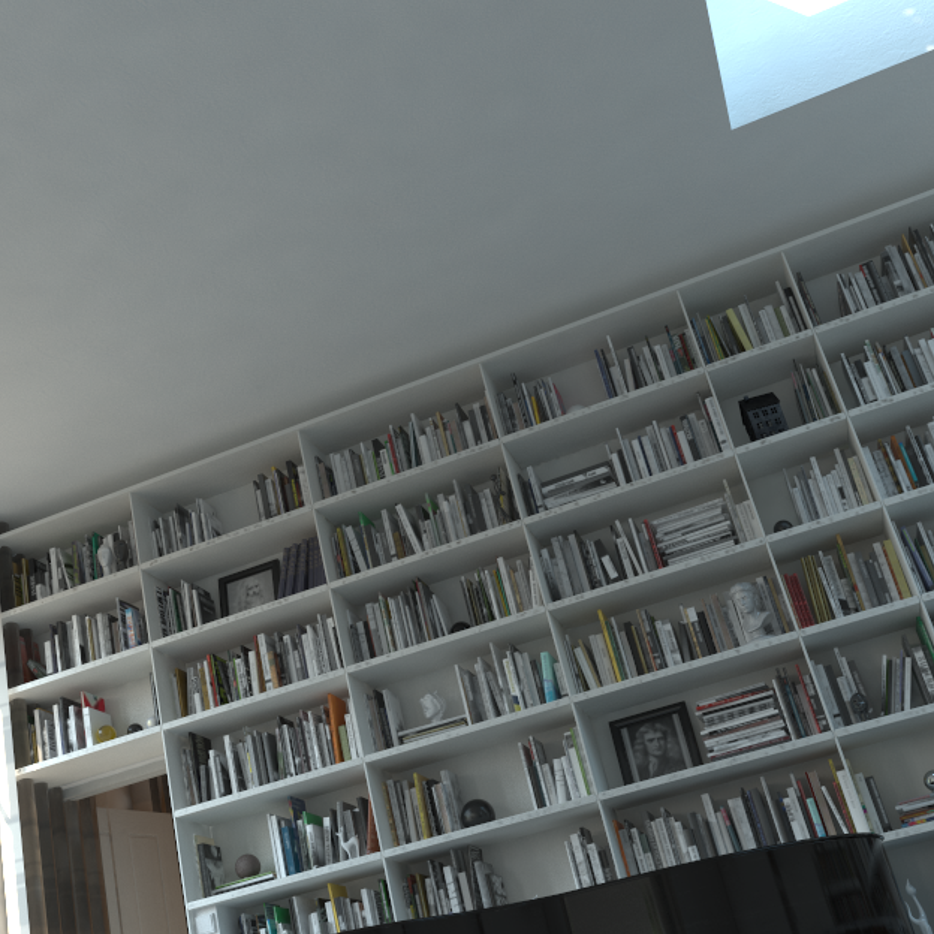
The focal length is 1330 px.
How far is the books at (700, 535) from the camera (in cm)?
514.1
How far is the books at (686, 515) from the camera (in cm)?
518.4
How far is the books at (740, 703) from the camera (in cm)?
487.5
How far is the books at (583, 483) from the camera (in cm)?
539.8
